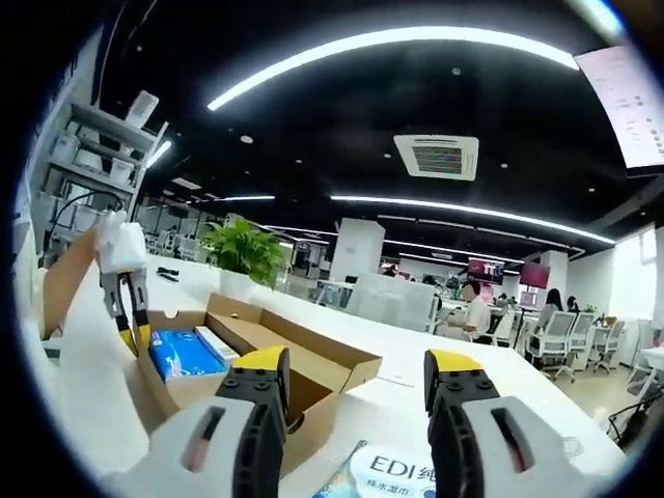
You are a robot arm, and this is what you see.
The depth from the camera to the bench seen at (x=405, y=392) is 37.6 centimetres.
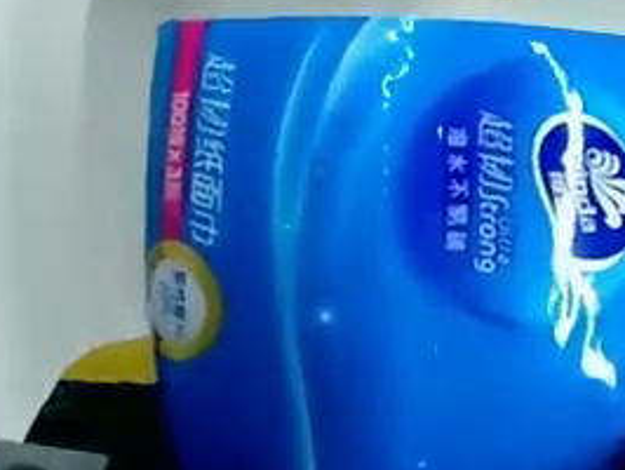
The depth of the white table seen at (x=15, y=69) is 18.7 centimetres.
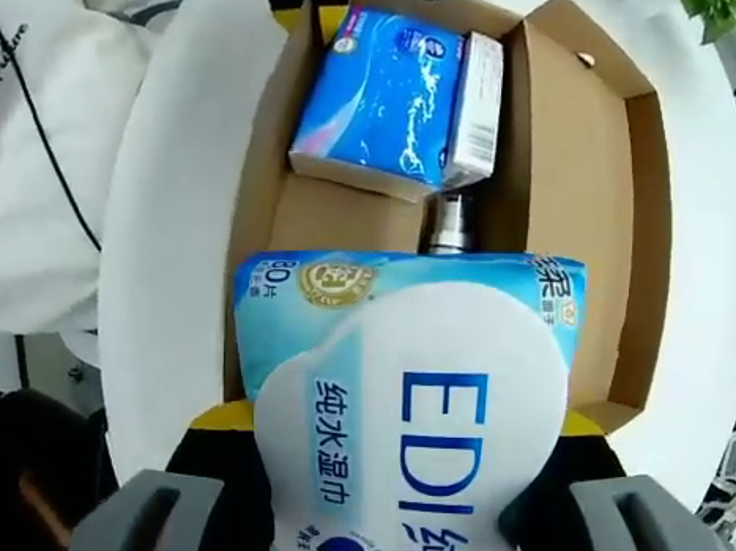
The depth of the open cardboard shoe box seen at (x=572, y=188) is 18.6 centimetres.
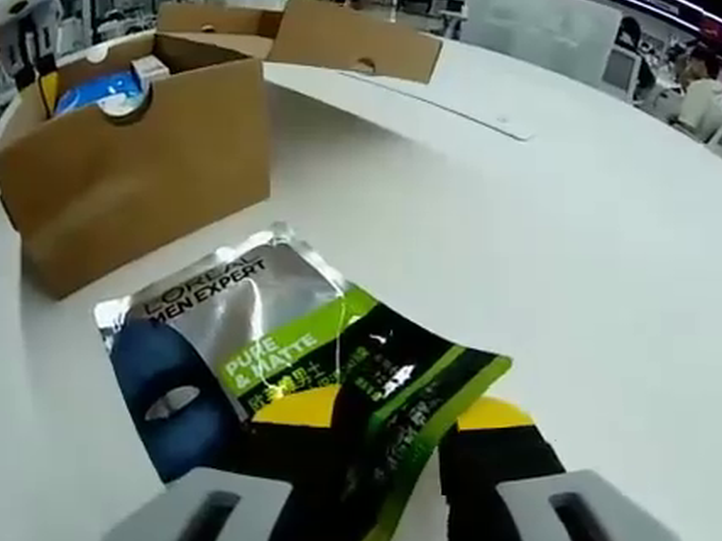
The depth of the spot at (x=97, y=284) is 16.1 centimetres.
